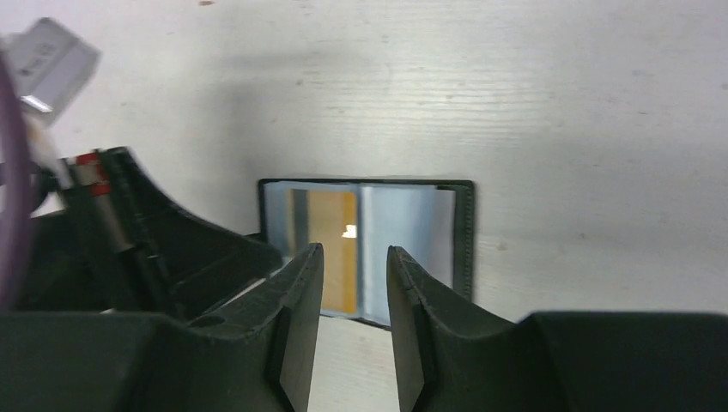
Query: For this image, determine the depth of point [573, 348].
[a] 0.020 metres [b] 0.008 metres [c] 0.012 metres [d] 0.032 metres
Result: d
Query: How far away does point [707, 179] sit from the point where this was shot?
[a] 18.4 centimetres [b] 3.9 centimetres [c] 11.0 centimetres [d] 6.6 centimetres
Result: a
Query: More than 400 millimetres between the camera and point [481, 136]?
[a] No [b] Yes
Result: a
